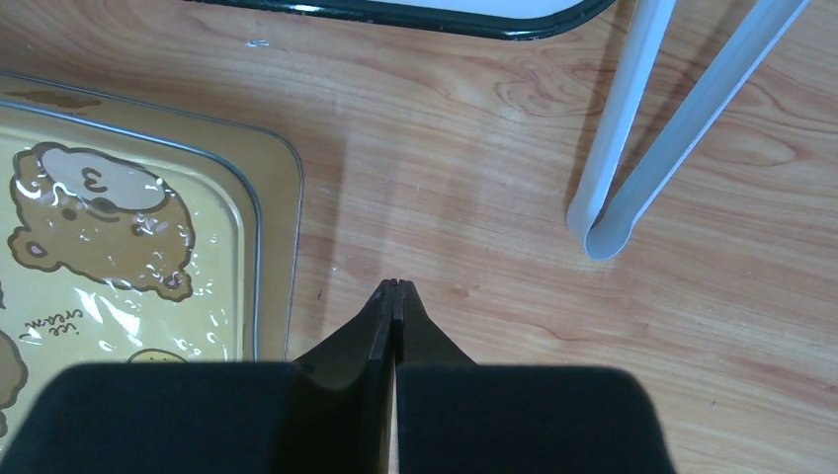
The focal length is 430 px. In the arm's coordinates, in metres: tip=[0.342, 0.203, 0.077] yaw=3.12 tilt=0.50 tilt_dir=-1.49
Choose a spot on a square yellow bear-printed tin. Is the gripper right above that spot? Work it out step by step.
Square yellow bear-printed tin: pixel (146, 257)
Spot straight below the gripper: (409, 233)
Gap right in the picture ≈ -0.084 m
Gap up in the picture ≈ 0.013 m (as if seen from straight overhead; perspective puts the point's pixel below the landing spot)
Picture right, in the arm's axes = (cos(yaw), sin(yaw)) = (cos(3.12), sin(3.12)) = (-1.000, 0.022)
Picture up, in the arm's axes = (-sin(yaw), cos(yaw)) = (-0.022, -1.000)
Move = gap right × picture right + gap up × picture up = -0.084 × (-1.000, 0.022) + 0.013 × (-0.022, -1.000) = (0.084, -0.015) m
Goal = tip + move = (0.342, 0.203) + (0.084, -0.015) = (0.426, 0.188) m
Length of the move = √(0.084² + (-0.015)²) = 0.085 m
Lined up (within 0.02 m)? 0.085 ≥ 0.02, so no
